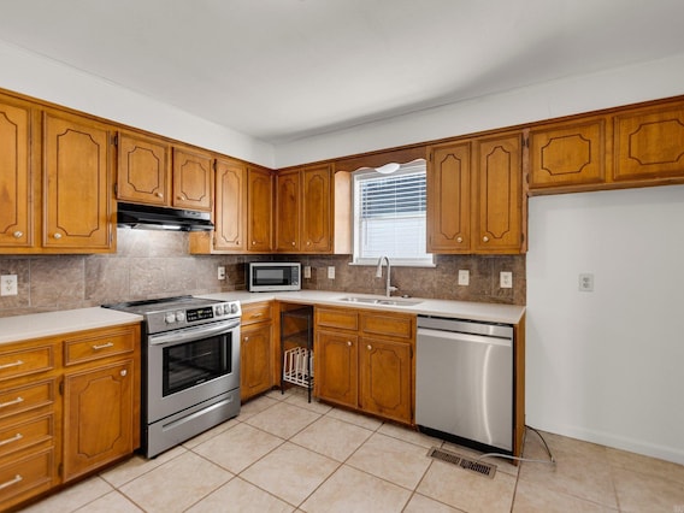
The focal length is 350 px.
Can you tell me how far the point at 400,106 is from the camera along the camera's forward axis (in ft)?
9.69

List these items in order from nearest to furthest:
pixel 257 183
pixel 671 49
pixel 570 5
1. pixel 570 5
2. pixel 671 49
3. pixel 257 183

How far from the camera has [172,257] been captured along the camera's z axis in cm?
312

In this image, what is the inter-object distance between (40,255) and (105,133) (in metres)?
0.96

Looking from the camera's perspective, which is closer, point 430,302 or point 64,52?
point 64,52

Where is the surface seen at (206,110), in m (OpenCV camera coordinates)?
(-1.18, -1.27, 2.98)

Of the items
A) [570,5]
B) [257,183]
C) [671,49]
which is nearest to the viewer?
[570,5]

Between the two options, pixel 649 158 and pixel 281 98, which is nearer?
pixel 649 158

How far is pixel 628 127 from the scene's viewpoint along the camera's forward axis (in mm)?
2314

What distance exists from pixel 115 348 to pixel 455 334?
2.22 meters

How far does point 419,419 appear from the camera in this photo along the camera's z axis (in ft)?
8.50

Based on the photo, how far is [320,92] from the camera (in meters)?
2.68

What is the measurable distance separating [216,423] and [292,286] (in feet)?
4.99

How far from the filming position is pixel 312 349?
10.8ft

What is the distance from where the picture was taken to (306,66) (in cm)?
231

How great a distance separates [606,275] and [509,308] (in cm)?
67

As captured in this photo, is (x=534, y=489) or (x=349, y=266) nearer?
(x=534, y=489)

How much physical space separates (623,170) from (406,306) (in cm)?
165

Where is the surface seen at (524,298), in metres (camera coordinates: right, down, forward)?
(1.42, 0.33, 2.82)

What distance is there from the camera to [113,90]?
2461mm

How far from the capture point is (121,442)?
7.02ft

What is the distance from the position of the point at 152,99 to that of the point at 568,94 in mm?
3081

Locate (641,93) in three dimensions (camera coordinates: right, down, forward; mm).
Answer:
(1877, -1027, 2297)
